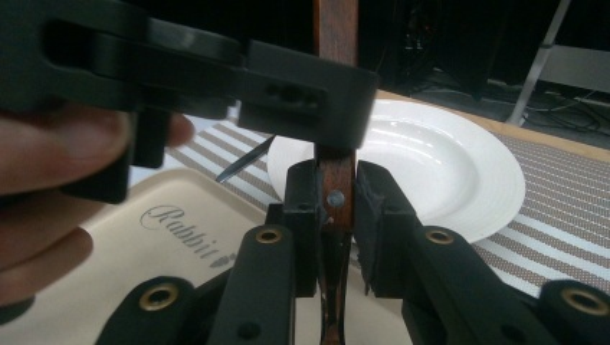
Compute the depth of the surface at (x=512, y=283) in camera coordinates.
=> 8.3 in
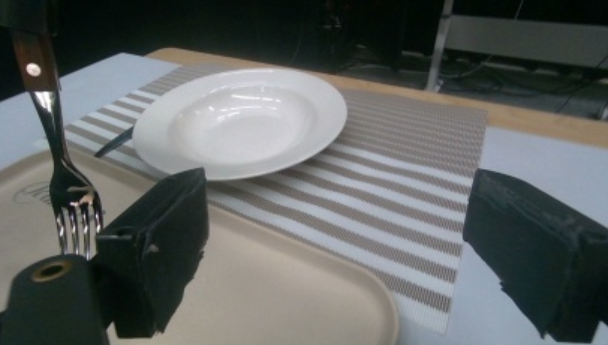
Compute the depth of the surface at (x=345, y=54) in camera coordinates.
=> 78.9 in
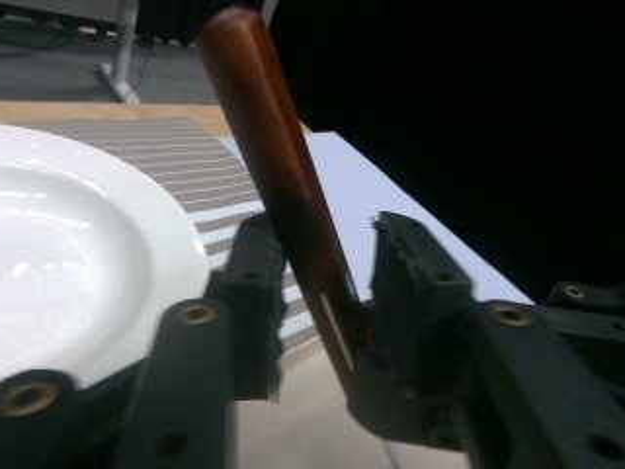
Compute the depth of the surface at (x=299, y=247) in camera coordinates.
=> 4.2 in
